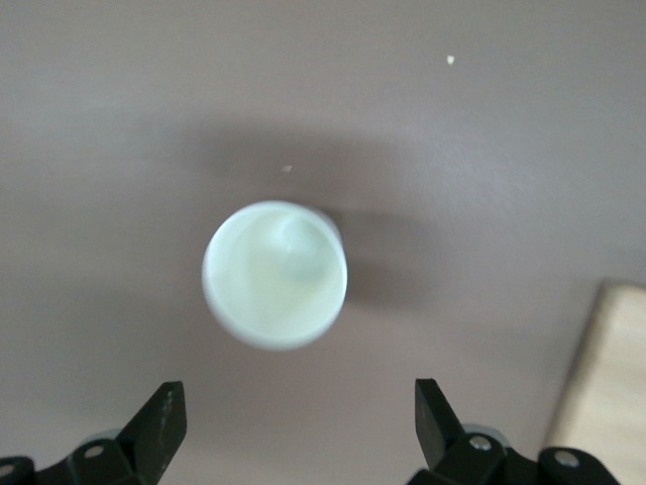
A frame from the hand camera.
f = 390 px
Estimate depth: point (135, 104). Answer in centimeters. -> 27.4 centimetres.
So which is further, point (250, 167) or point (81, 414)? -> Point (81, 414).
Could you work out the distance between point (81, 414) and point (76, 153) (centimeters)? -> 21.7 centimetres.
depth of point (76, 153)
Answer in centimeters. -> 28.5 centimetres.
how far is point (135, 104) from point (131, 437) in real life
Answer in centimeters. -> 23.6 centimetres.
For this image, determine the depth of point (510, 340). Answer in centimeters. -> 27.3 centimetres.
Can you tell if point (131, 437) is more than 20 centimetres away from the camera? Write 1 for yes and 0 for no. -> 0
